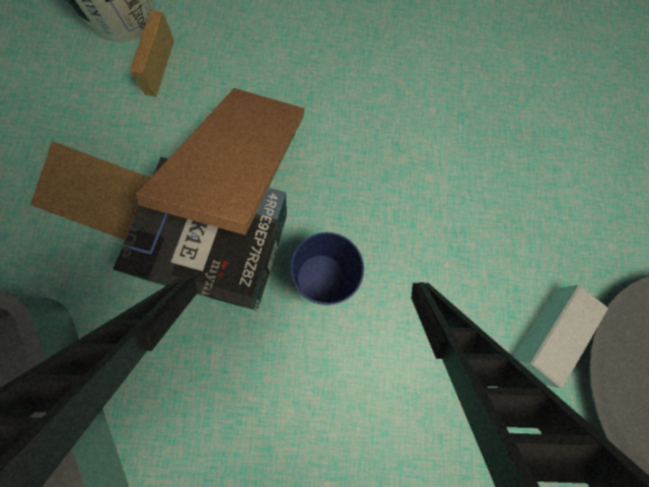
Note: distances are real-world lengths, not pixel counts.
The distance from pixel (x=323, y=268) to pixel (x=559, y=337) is 19 centimeters.
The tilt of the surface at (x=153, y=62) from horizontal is 90°.
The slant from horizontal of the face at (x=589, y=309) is 0°.
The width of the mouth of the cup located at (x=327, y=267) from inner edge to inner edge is 5 centimeters.
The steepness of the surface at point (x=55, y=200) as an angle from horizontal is 16°.
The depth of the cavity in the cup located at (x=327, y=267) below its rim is 5 centimeters.
